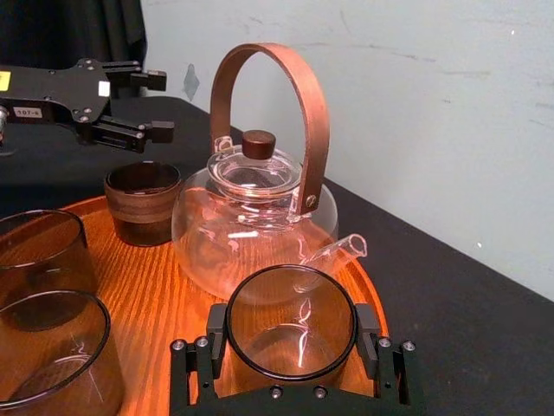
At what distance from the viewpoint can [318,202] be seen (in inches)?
10.57

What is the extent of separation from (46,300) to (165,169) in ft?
0.613

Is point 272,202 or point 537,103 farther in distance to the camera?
point 537,103

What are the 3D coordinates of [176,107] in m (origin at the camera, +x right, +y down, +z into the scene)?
(-0.223, -0.228, 0.737)

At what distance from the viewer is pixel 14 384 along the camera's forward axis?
0.658 ft

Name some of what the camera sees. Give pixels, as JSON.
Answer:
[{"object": "glass", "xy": [293, 322]}, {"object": "brown hoop handle", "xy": [315, 124]}]

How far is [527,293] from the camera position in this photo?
32.6cm

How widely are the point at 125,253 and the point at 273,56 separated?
0.722ft

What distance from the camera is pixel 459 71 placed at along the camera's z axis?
1.089ft

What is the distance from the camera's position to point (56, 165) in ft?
1.502

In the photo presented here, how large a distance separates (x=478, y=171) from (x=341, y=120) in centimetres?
18.4

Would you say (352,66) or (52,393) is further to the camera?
(352,66)

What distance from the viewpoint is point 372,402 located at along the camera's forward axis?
12.2 cm

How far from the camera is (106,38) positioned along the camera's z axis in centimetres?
83.9

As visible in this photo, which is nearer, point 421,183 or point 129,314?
point 129,314

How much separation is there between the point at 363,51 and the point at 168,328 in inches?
14.41

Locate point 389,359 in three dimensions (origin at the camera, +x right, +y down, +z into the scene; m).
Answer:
(0.048, 0.064, 0.148)

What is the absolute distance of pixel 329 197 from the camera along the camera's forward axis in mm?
292
